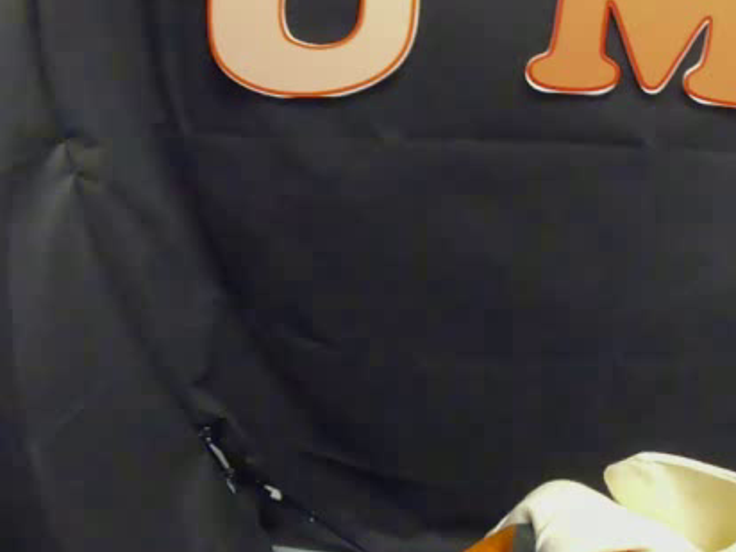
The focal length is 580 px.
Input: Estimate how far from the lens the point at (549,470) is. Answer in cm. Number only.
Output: 103.3
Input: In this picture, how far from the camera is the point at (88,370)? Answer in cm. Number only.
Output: 83.2
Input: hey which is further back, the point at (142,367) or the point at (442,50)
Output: point at (142,367)
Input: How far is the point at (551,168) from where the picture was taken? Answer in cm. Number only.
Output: 75.8
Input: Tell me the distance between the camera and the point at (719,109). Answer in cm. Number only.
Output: 66.6
